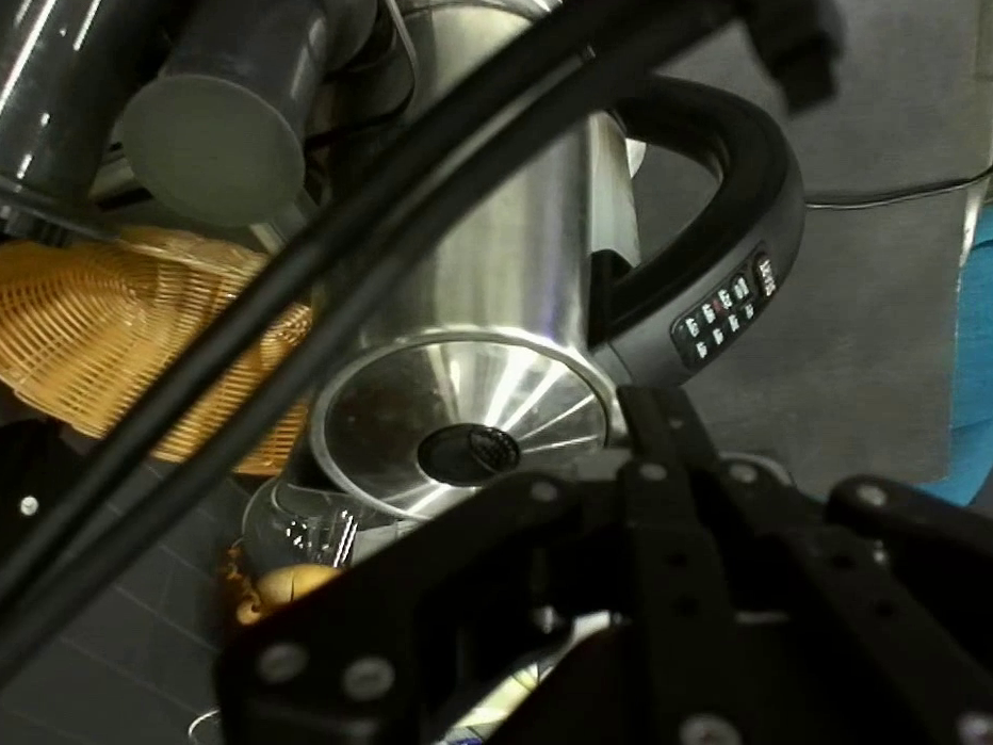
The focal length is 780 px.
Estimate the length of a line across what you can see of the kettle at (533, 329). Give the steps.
Physical span ≈ 22.1 cm
Edges: (337, 485), (781, 135)
Span in the image = √((781 − 337)² + (485 − 135)²) = 565 px
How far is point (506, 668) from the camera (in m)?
0.12
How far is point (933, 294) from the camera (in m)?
0.57
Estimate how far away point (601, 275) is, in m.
0.29
